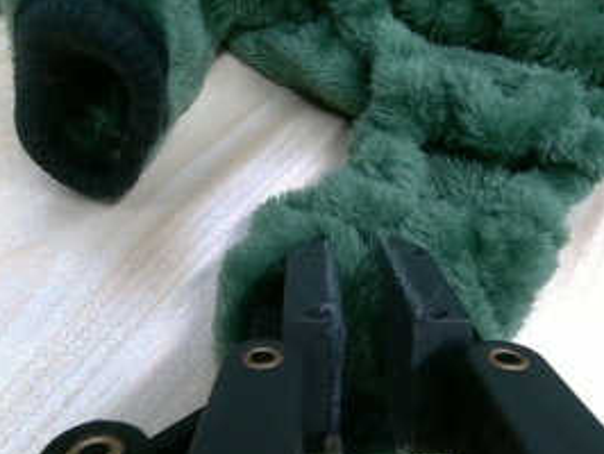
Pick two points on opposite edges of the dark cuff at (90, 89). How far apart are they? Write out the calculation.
True size ≈ 2.8 cm
Endpoints: (17, 89), (164, 89)
Apparent size = 164 - 17 = 147 px
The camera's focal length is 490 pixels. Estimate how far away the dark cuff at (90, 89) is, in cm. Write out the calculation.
Distance from the camera = focal length · true size / apparent size = 490 · 2.8 / 147 = 9.3 cm
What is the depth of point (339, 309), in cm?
8.1
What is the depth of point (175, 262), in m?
0.11
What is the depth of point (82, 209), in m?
0.12
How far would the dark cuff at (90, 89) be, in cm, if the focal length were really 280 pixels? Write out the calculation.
Distance from the camera = focal length · true size / apparent size = 280 · 2.8 / 147 = 5.3 cm
